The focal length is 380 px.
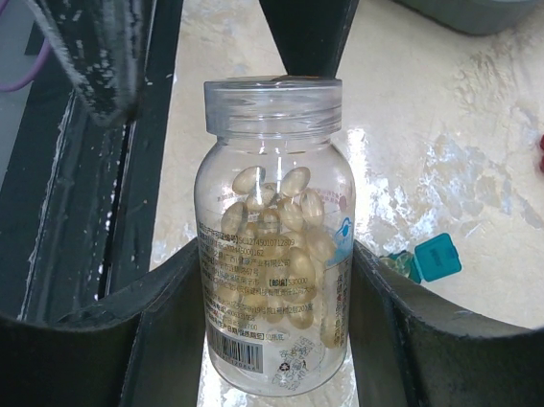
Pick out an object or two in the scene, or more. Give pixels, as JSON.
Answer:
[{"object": "clear lidded pill bottle", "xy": [274, 206]}]

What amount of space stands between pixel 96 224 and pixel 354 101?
26.8 cm

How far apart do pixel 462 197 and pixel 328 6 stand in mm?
250

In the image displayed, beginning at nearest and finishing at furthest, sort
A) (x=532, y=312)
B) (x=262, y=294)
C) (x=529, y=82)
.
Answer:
1. (x=262, y=294)
2. (x=532, y=312)
3. (x=529, y=82)

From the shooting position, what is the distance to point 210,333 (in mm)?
121

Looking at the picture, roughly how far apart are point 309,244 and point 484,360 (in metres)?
0.058

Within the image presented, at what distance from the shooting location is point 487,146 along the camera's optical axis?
0.338 metres

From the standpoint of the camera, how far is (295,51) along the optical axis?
0.147m

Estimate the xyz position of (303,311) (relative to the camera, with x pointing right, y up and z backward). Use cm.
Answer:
(0.9, -3.1, -10.7)

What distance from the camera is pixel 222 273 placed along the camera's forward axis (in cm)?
10.7

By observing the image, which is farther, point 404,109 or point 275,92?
point 404,109

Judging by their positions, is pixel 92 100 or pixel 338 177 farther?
pixel 338 177

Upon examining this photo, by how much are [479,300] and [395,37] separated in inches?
10.61

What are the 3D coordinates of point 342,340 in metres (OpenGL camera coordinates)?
(0.023, -0.045, -0.124)

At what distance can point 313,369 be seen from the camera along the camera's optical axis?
0.116 meters

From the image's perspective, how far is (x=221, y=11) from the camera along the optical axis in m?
0.420

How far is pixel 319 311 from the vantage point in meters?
0.110

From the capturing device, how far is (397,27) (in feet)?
1.285
